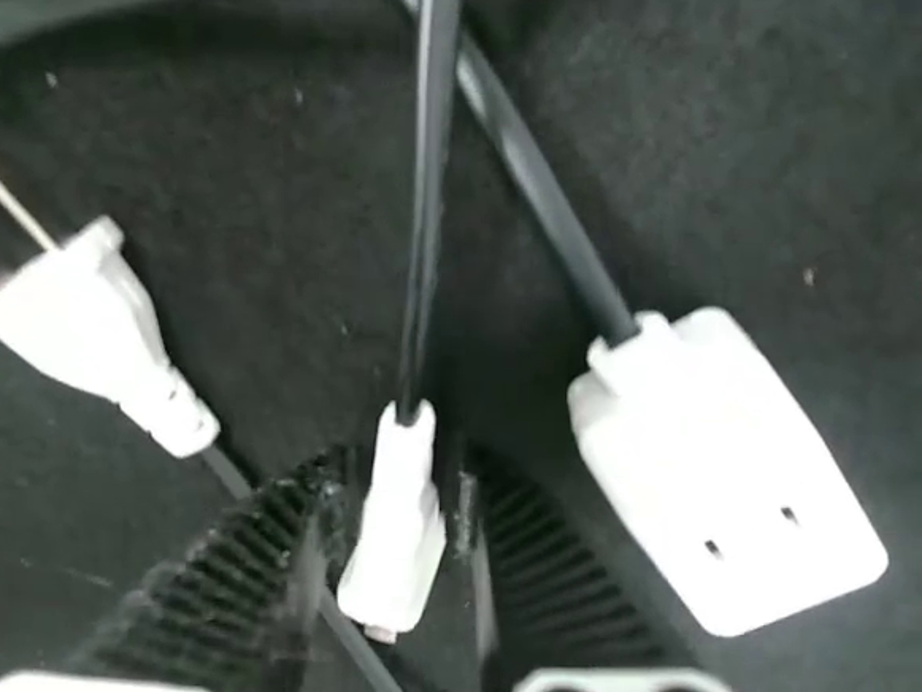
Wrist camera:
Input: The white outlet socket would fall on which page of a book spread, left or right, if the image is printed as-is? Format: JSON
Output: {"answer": "right"}
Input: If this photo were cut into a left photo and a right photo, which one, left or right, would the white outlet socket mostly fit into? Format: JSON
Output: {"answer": "right"}
